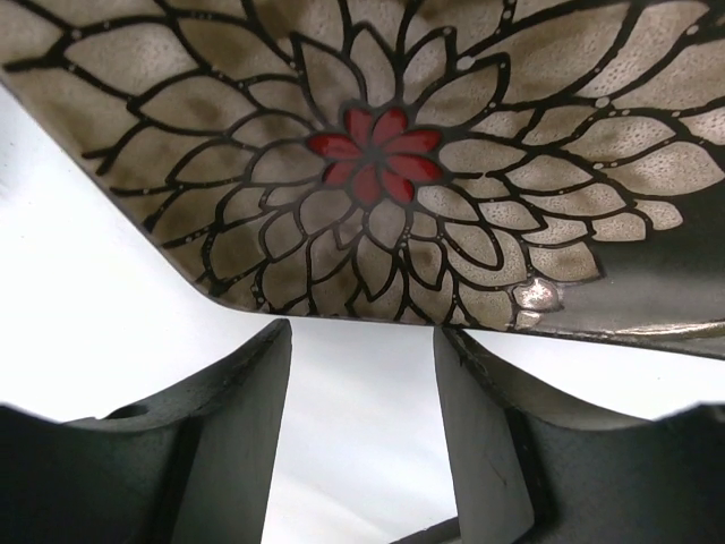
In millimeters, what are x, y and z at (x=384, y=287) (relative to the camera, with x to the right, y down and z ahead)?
(5, 4, 124)

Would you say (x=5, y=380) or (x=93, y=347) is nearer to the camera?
(x=93, y=347)

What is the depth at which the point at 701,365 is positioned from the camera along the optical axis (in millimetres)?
137

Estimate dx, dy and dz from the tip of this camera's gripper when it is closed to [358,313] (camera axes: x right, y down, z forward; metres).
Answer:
(0.000, -0.006, -0.019)

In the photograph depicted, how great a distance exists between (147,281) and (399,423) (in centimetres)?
12.8

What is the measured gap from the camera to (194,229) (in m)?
0.109

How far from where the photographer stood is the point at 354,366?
0.603 feet

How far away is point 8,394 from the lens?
32.4cm

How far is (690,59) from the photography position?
7.6 centimetres

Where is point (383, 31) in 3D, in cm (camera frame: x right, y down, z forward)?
(0.3, -4.6, 8.4)

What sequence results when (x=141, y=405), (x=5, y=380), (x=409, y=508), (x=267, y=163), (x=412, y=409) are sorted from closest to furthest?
(x=141, y=405) < (x=267, y=163) < (x=412, y=409) < (x=409, y=508) < (x=5, y=380)

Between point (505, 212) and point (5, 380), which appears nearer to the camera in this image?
point (505, 212)

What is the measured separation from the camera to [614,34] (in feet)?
0.248

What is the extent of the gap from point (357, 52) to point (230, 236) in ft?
0.180

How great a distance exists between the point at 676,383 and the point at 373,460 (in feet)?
0.458

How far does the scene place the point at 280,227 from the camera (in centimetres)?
11.5

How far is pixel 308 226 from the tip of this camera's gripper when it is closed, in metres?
0.047

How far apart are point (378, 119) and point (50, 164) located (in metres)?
0.146

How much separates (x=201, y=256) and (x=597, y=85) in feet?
0.319

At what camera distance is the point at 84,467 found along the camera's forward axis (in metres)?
0.047

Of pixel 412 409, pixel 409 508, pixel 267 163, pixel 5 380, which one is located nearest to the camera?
pixel 267 163

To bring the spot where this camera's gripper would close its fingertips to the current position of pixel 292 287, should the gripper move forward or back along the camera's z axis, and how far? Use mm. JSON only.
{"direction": "back", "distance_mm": 24}

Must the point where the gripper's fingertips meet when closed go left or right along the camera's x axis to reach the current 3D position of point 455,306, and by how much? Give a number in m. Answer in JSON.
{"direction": "right", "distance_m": 0.027}

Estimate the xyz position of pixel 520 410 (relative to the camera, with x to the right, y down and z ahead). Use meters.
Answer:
(0.026, 0.023, 0.072)

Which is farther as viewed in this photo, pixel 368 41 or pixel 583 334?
pixel 583 334

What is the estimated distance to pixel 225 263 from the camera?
118 mm
